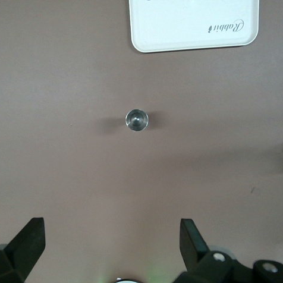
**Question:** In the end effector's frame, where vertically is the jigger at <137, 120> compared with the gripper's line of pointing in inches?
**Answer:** 3.4 in up

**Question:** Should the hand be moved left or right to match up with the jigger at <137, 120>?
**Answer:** right

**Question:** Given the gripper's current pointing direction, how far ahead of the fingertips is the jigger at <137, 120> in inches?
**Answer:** about 13.3 in

